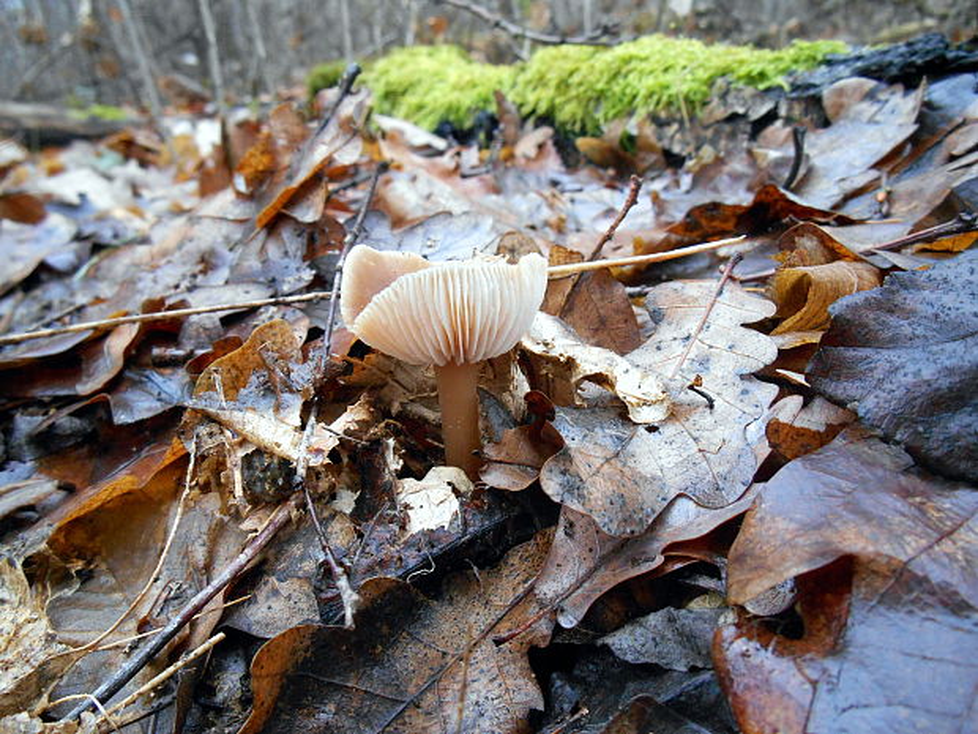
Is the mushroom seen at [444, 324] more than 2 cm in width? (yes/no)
yes
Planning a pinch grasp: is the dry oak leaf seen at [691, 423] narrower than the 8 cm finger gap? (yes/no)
yes
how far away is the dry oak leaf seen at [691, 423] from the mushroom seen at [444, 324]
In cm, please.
6 cm
